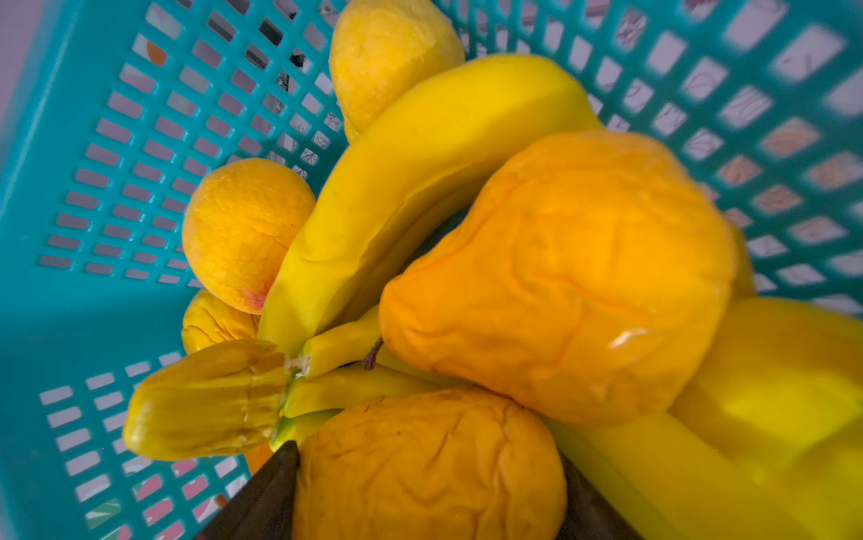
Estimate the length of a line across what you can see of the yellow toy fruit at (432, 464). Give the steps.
Actual size ≈ 6.4 cm
Edge pixels: (300, 464), (561, 464)
Size in the image = 561 − 300 = 261 px
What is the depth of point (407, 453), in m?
0.068
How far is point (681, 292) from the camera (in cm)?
5.4
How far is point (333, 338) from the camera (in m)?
0.114
